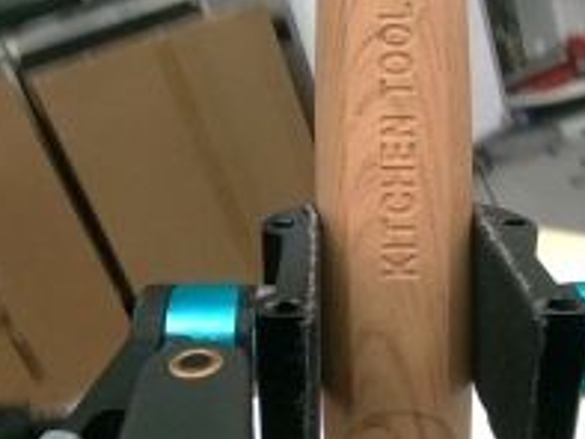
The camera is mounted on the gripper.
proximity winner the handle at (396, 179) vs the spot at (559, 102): the handle at (396, 179)
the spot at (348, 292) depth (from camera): 0.08 m
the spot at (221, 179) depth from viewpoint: 2.16 m
